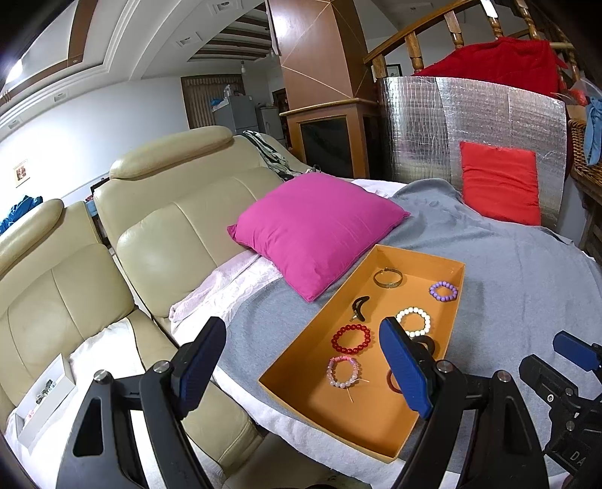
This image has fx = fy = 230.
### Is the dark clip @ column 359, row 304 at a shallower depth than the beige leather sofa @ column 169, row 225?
yep

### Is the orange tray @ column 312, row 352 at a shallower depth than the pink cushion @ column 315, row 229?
yep

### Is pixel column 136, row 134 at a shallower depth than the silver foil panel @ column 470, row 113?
nope

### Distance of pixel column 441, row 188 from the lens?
72 centimeters

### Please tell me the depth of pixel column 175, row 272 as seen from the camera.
56 centimeters

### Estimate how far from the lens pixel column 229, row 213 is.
69 centimeters

